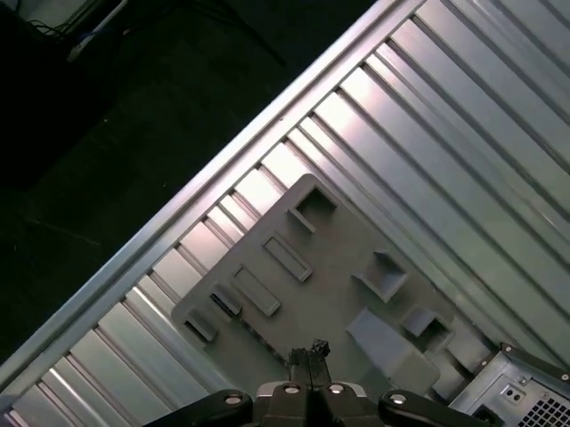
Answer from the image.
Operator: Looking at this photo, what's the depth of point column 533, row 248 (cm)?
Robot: I'd estimate 37.4cm.
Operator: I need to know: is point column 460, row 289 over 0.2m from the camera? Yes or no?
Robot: Yes.
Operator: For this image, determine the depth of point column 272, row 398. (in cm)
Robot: Maybe 10.8cm.
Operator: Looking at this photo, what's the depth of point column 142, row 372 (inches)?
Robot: Depth: 14.2in.
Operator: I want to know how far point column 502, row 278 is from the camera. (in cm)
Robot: 37.2cm or so.
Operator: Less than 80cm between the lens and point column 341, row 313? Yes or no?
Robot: Yes.
